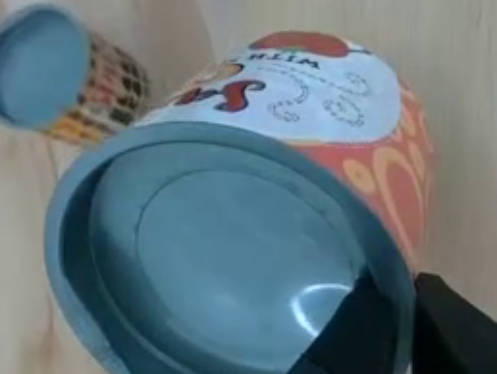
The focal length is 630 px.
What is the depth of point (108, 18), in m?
0.359
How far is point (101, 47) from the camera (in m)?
0.310
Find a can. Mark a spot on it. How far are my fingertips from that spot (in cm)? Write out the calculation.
Where the fingertips would meet: at (399, 306), depth ≈ 11.0 cm
Can: at (62, 85), depth ≈ 29.6 cm
Forward = object depth − fingertip depth = 29.6 − 11.0 = 18.6 cm
Right of the fingertips ≈ -14.3 cm
Down from the fingertips ≈ -7.2 cm
Total distance = √(forward² + right² + down²) = √(18.6² + (-14.3)² + (-7.2)²) = 24.5 cm
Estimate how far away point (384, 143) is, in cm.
10.9
